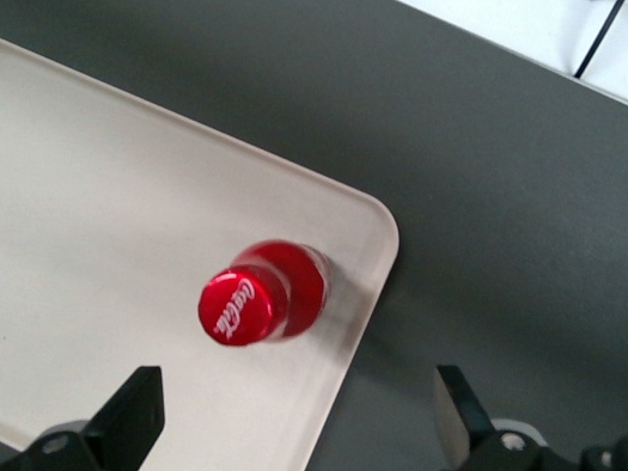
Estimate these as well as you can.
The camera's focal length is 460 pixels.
1. I'd like the distance from the camera to the point at (378,353). Use m.
~0.338 metres
2. how far is the point at (91,231) from the point at (610,416) in real life
Use m.
~0.403 metres
3. Say the depth of the point at (404,291). Use m.
~0.338 metres
4. I'm checking: the point at (610,416) further than 0.47 metres from the camera? Yes or no?
no
5. From where this photo was taken, how far away is the point at (91,231)? Use m.
~0.351 metres
6. How far back from the lens is the point at (613,385)? Use m.
~0.328 metres
